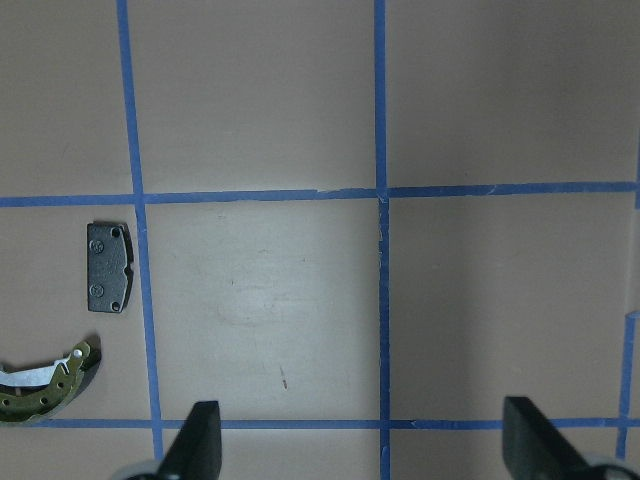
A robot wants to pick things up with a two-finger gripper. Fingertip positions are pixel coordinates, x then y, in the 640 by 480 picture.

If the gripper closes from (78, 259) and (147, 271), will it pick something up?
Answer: Yes

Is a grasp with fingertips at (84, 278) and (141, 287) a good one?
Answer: Yes

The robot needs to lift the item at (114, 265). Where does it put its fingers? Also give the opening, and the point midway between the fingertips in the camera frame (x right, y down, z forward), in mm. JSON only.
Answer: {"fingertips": [[82, 264], [143, 269]], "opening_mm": 61, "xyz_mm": [-213, 28, 463]}

